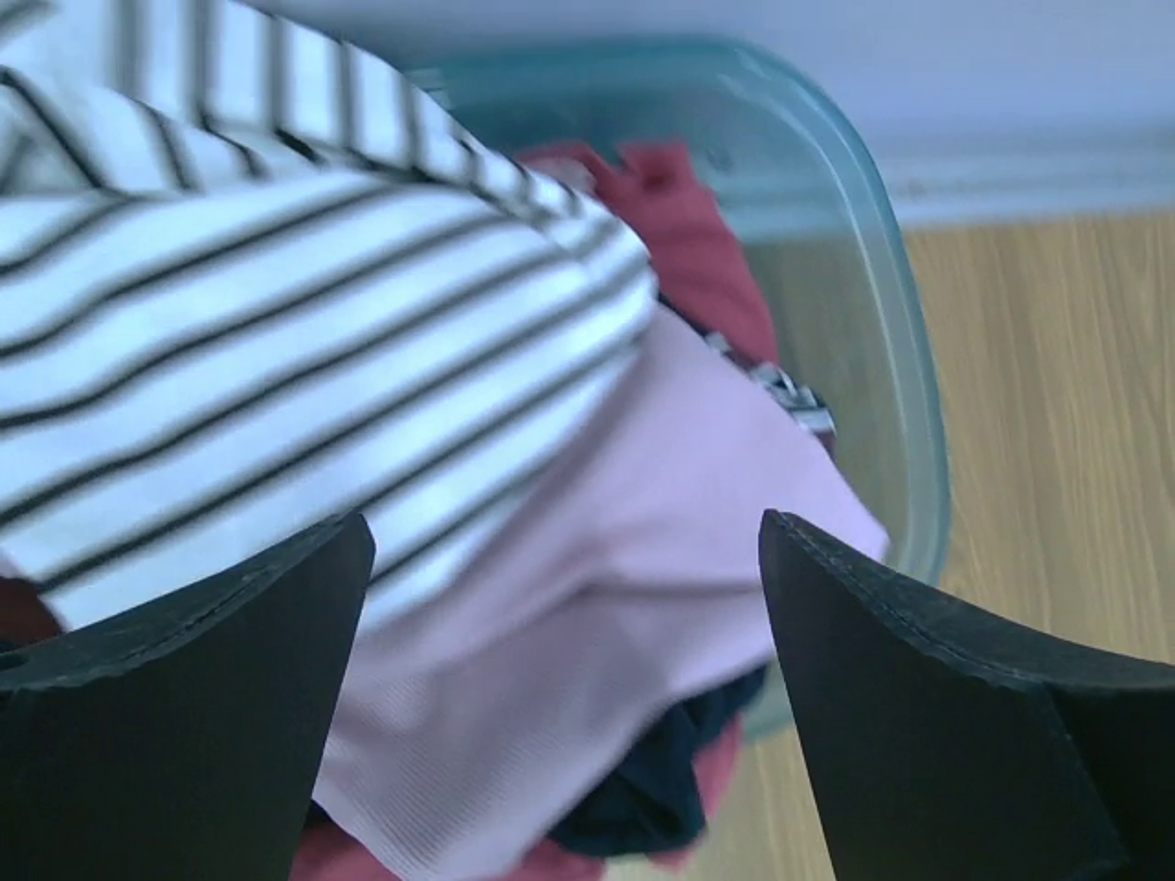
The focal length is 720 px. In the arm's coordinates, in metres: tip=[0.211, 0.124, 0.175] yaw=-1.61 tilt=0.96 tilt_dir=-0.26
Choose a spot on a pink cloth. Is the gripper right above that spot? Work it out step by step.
Pink cloth: at (654, 193)
Where the gripper would land: (503, 513)
Offset right in the picture ~ 0.069 m
Offset up in the picture ~ 0.125 m
Picture right, in the arm's axes = (cos(yaw), sin(yaw)) = (cos(-1.61), sin(-1.61)) = (-0.039, -0.999)
Picture up, in the arm's axes = (-sin(yaw), cos(yaw)) = (0.999, -0.039)
Move = offset right * picture right + offset up * picture up = 0.069 * (-0.039, -0.999) + 0.125 * (0.999, -0.039) = (0.122, -0.074) m
New position = tip + move = (0.211, 0.124) + (0.122, -0.074) = (0.333, 0.050) m
Length of the move = sqrt(0.122**2 + (-0.074)**2) = 0.143 m
Lined up (within 0.02 m)? 0.143 >= 0.02, so no
